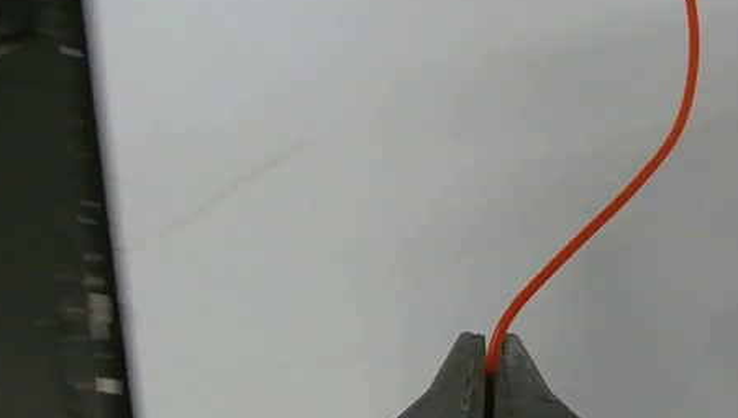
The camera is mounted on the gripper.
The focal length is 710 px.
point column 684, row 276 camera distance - 0.21 m
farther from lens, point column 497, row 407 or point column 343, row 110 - Point column 343, row 110
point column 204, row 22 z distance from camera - 0.28 m
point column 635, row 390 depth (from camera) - 0.20 m
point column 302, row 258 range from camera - 0.24 m
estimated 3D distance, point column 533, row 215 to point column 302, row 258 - 0.08 m
